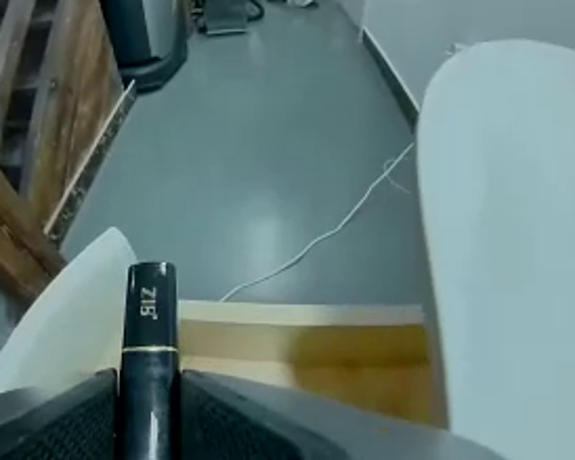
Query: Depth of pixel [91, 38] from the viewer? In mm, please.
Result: It's about 946 mm away.
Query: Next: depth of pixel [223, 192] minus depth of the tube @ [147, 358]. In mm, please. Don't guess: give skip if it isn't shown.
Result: Approximately 1030 mm.
